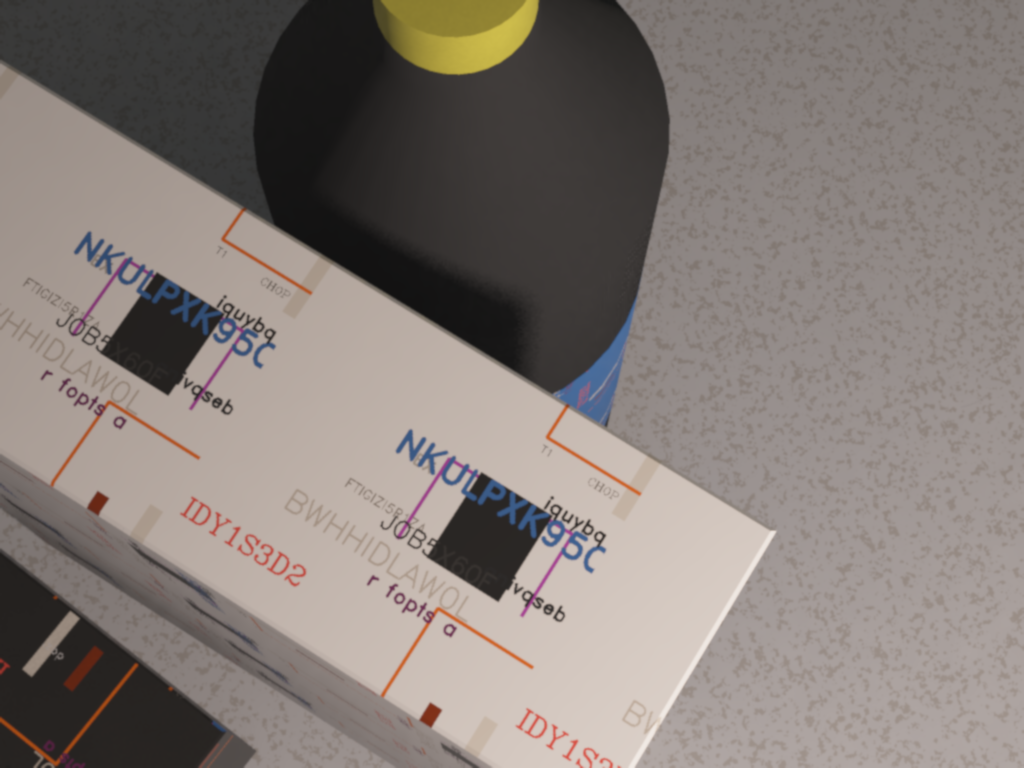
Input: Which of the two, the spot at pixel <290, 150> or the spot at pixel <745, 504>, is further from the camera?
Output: the spot at pixel <745, 504>
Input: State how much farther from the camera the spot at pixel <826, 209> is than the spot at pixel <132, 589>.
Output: roughly 10.2 centimeters
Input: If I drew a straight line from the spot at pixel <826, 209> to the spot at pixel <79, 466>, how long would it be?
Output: roughly 37.1 centimeters
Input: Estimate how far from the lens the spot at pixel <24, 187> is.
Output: roughly 36.6 centimeters
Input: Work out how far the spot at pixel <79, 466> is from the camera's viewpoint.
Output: roughly 35.3 centimeters
